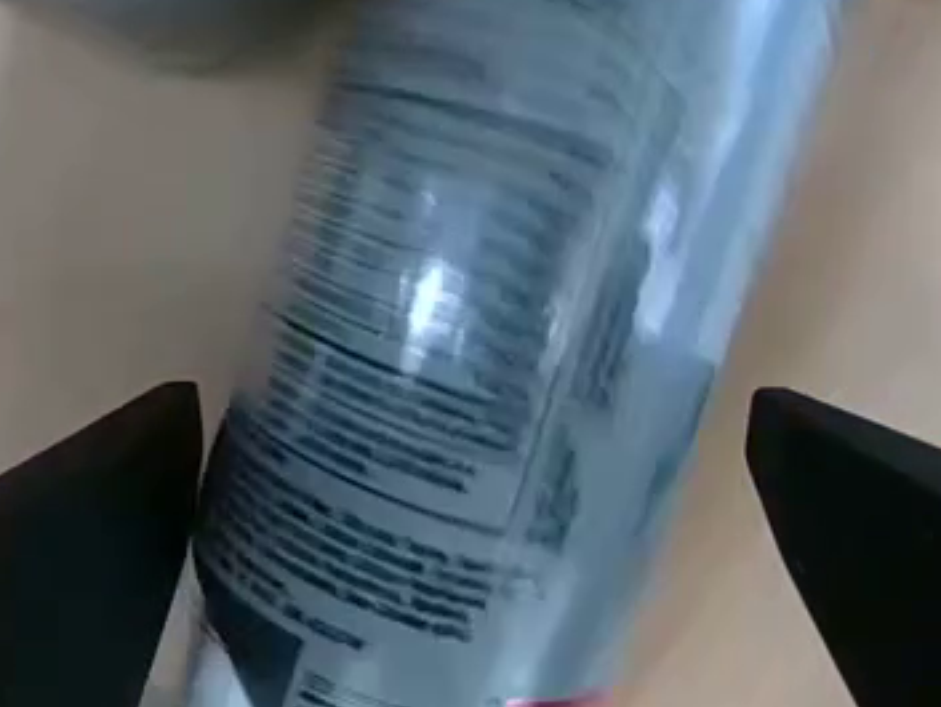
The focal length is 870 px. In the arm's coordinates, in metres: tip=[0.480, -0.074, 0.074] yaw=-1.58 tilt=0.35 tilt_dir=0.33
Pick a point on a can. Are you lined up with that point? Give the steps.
Can: pixel (521, 297)
Where the gripper would land: (501, 416)
Gap right in the image ≈ 0.002 m
Gap up in the image ≈ 0.017 m
Image right, in the arm's axes = (cos(yaw), sin(yaw)) = (cos(-1.58), sin(-1.58)) = (-0.009, -1.000)
Image up, in the arm's axes = (-sin(yaw), cos(yaw)) = (1.000, -0.009)
Move = gap right · image right + gap up · image up = 0.002 · (-0.009, -1.000) + 0.017 · (1.000, -0.009) = (0.017, -0.002) m
Target = tip + move = (0.480, -0.074) + (0.017, -0.002) = (0.497, -0.076) m
Distance to move = √(0.017² + (-0.002)²) = 0.017 m
Lined up (within 0.02 m)? 0.017 < 0.02, so yes
